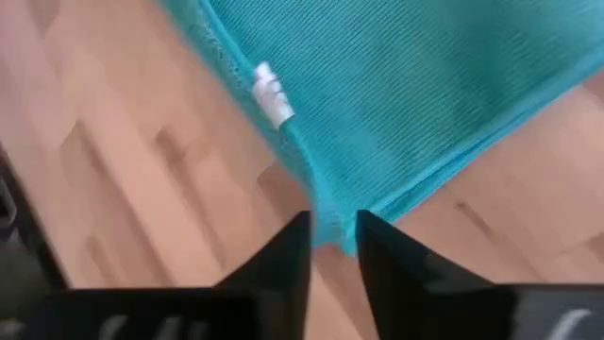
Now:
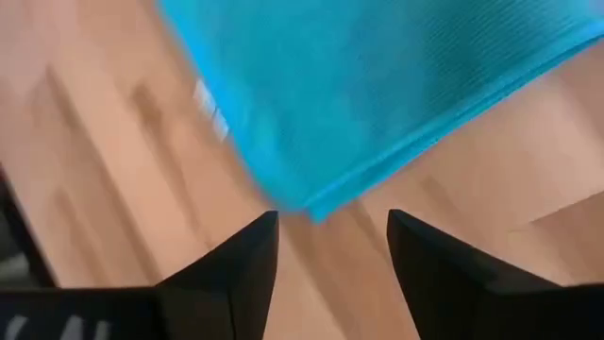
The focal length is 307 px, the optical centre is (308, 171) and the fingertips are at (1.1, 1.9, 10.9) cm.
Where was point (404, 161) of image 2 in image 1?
[433, 187]
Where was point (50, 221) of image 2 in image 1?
[83, 265]
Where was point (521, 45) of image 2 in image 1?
[543, 66]
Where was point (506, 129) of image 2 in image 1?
[536, 148]
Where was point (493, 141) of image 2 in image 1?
[523, 161]
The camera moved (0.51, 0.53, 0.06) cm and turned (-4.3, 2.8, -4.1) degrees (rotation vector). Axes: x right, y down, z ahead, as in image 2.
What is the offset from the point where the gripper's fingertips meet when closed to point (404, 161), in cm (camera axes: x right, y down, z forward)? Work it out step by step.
Same point in image 1: (433, 187)
Lens distortion: small
With the camera's turn undone = (433, 187) rotated by (4.3, -2.8, 4.1) degrees = (415, 172)
Disparity in x = 415 - 404 = 11 px
Pixels from centre = 415 - 308 = 107 px
Depth = (focal length · move right - pixels from centre · move ahead) / disparity = (307 · 0.51 - 107 · 0.06) / 11 = (156.57 - 6.42) / 11 = 150.15 / 11 = 13.7 cm
Right of the camera = (x - centre x) · depth / focal length = (404 - 308) · 13.7 / 307 = 4.3 cm
Down from the camera = (y - centre y) · depth / focal length = (161 - 171) · 13.7 / 307 = -0.4 cm
From the fingertips = (right, down, depth) - fingertips = (4.3, -0.4, 13.7) - (1.1, 1.9, 10.9) = (3.2, -2.3, 2.8) cm
If I closed now, would that point be between the fingertips? no
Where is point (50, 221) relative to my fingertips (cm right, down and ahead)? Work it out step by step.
Same point in image 1: (83, 265)
Lens distortion: small
With the camera's turn undone = (83, 265) rotated by (4.3, -2.8, 4.1) degrees = (58, 226)
Disparity in x = 58 - 50 = 8 px, too small to triangulate
Depth by eye ≈ 21.9 cm
Right of the camera ≈ -18.7 cm
Down from the camera ≈ 3.6 cm
From the fingertips = (right, down, depth) - fingertips = (-18.7, 3.6, 21.9) - (1.1, 1.9, 10.9) = (-19.8, 1.7, 11.0) cm
If I closed now, would that point be between the fingertips? no
